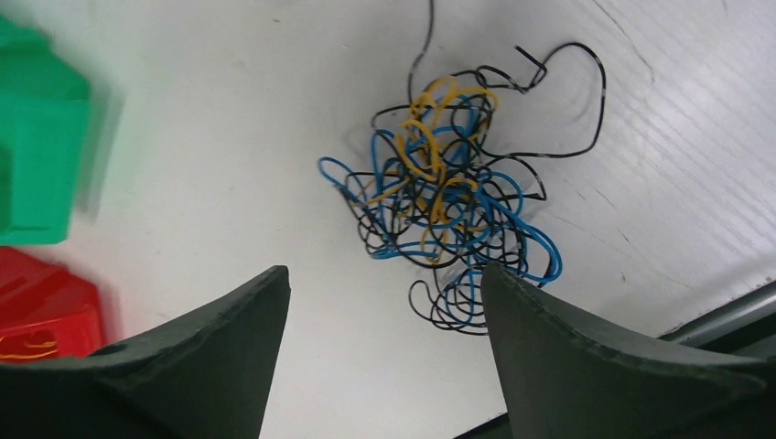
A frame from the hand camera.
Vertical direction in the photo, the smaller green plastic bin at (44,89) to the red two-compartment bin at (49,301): down.
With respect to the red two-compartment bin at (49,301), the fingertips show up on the right side of the frame.
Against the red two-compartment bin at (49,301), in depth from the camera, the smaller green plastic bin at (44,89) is closer.
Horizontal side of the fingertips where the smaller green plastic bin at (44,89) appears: left
